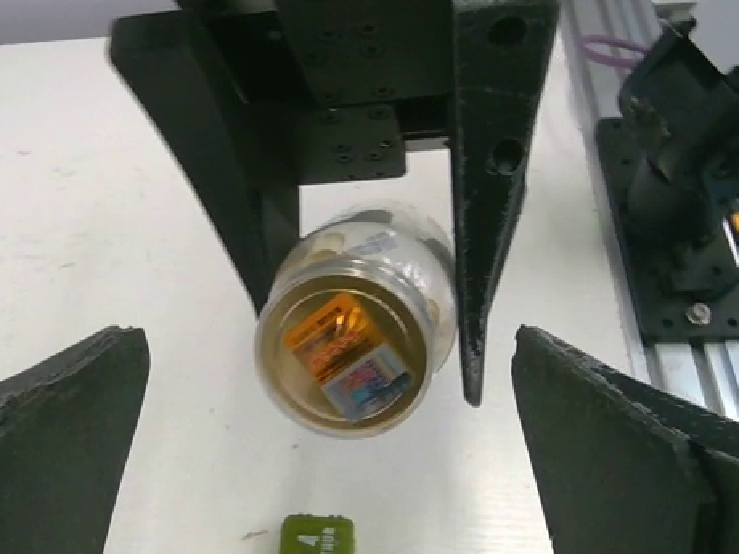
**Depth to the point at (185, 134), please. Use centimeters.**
~15.5 centimeters

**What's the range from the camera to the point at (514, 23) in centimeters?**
~13.1 centimeters

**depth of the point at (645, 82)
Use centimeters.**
~37.7 centimeters

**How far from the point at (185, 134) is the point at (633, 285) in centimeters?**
~36.4 centimeters

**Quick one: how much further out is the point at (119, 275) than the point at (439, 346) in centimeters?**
~33.0 centimeters

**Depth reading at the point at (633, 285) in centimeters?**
~43.9 centimeters

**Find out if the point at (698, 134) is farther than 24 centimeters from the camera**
yes

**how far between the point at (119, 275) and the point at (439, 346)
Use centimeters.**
~39.2 centimeters

